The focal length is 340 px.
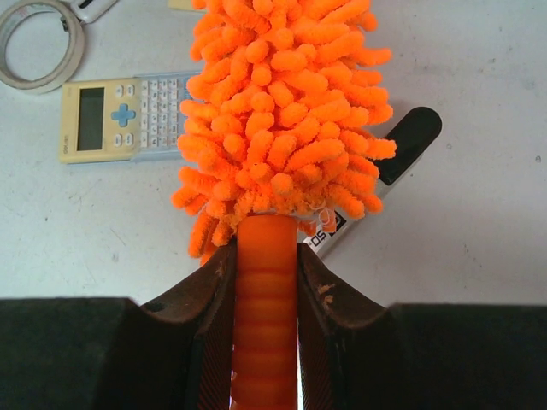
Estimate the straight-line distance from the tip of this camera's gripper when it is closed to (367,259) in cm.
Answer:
15.9

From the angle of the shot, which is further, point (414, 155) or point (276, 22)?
point (414, 155)

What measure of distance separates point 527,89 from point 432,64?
8.8 centimetres

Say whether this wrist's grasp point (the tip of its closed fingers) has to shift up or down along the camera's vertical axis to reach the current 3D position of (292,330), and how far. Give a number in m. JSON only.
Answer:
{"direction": "down", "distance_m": 0.026}

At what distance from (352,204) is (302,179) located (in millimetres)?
22

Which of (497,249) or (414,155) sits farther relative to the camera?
(497,249)

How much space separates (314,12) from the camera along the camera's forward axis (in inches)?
5.10

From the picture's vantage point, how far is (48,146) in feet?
1.02

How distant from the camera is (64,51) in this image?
327 millimetres

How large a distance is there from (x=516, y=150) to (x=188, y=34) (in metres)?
0.32

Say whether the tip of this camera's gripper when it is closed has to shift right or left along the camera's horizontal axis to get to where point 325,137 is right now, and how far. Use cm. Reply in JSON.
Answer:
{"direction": "right", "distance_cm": 2.1}

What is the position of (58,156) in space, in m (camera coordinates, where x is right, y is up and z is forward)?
(-0.188, 0.046, 0.294)

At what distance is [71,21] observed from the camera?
0.32 m

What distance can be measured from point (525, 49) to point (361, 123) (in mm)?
297

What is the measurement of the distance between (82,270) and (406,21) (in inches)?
14.77

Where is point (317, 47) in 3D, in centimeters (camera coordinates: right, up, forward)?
(1.7, 6.2, 12.9)

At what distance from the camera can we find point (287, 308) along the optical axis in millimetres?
121

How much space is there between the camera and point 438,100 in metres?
0.31

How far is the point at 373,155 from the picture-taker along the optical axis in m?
0.14

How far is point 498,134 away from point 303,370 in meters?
0.30

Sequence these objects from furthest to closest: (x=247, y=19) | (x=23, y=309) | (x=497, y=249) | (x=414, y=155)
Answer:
1. (x=497, y=249)
2. (x=414, y=155)
3. (x=247, y=19)
4. (x=23, y=309)

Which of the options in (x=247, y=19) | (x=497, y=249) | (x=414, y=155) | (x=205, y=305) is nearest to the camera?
(x=205, y=305)

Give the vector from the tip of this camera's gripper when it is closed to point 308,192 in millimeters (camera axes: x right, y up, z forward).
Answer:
(15, 23, -20)

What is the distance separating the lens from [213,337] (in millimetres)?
75

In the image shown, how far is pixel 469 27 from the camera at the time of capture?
0.32m

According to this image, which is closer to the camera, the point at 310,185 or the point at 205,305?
the point at 205,305

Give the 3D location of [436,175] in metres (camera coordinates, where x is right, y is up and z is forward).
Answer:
(0.143, 0.029, 0.295)
